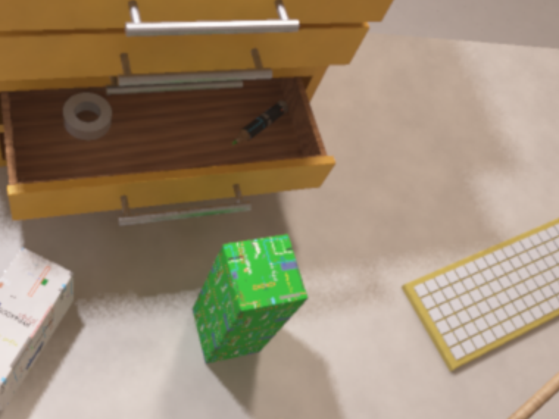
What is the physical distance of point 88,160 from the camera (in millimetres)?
785

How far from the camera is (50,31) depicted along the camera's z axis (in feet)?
1.914

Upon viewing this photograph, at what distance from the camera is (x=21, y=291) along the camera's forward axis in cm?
70.0

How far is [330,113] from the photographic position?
105.7 centimetres

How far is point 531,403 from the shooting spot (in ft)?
1.703

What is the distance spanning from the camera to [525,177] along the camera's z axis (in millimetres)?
1108

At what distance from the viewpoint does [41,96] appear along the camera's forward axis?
0.809 m

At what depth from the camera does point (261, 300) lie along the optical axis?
65.3 centimetres

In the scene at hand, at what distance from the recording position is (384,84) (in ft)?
3.673

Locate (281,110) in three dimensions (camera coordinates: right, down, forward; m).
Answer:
(0.002, -0.133, 0.882)

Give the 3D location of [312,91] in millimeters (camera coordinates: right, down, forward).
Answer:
(44, -161, 897)

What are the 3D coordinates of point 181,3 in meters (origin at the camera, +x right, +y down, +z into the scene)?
(-0.088, -0.183, 0.575)
